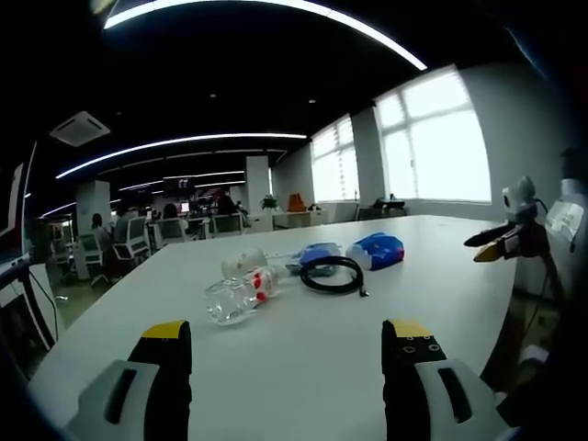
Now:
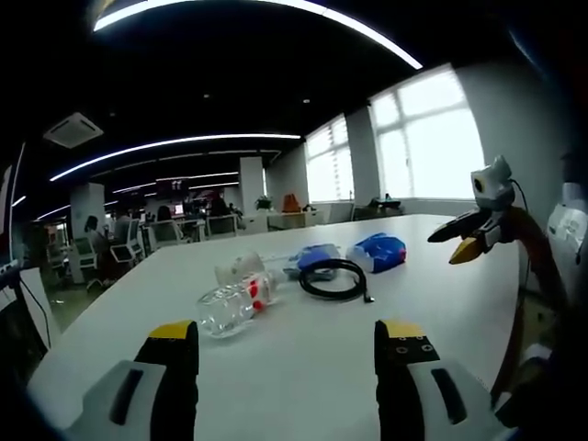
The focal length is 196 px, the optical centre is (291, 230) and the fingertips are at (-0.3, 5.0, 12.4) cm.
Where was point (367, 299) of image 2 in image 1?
[363, 293]
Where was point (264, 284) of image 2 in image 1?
[267, 278]
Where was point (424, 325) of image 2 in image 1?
[426, 323]
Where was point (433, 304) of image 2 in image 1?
[426, 300]
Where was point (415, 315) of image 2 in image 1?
[409, 310]
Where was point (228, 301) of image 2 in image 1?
[234, 291]
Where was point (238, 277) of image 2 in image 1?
[242, 271]
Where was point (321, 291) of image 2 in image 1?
[320, 285]
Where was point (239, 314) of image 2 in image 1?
[244, 303]
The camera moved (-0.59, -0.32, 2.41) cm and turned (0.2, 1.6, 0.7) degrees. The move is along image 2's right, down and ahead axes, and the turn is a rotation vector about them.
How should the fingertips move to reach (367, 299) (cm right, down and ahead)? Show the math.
Same point in image 1: (363, 293)
Lens distortion: small
With the camera's turn undone = (363, 293) rotated by (-0.2, -1.6, -0.7) degrees = (358, 292)
Shift in x = 358 - 367 = -9 px, too small to triangulate
Depth: about 28.4 cm
Right of the camera: about 12.4 cm
Down from the camera: about 11.0 cm
Offset = (right, down, depth) - fingertips = (12.4, 11.0, 28.4) - (-0.3, 5.0, 12.4) = (12.7, 6.0, 16.0) cm
Between the fingers? no
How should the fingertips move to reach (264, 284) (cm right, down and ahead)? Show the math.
Same point in image 1: (267, 278)
Lens distortion: small
With the camera's turn undone = (267, 278) rotated by (-0.2, -1.6, -0.7) degrees = (262, 279)
Shift in y = 279 - 284 = -5 px, too small to triangulate
Depth: about 29.1 cm
Right of the camera: about -4.1 cm
Down from the camera: about 8.3 cm
Offset = (right, down, depth) - fingertips = (-4.1, 8.3, 29.1) - (-0.3, 5.0, 12.4) = (-3.8, 3.3, 16.7) cm
Between the fingers? no
